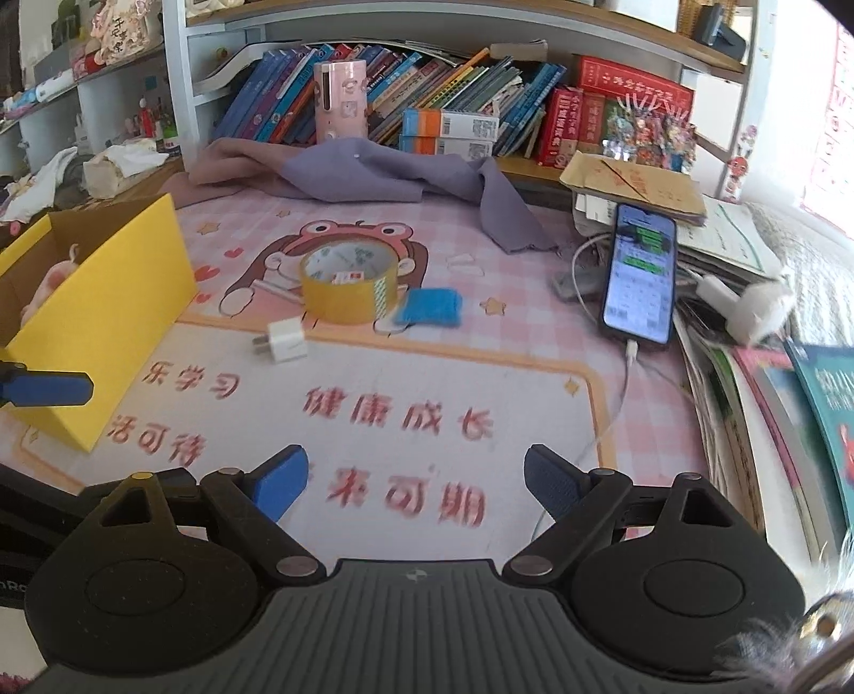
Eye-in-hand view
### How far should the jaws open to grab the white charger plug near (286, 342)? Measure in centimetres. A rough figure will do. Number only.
3

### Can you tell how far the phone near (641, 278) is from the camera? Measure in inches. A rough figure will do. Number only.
13

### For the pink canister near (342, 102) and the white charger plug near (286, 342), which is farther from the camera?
pink canister

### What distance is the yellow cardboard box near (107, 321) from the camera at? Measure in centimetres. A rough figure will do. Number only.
25

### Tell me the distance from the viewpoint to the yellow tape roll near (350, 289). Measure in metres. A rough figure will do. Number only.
0.32

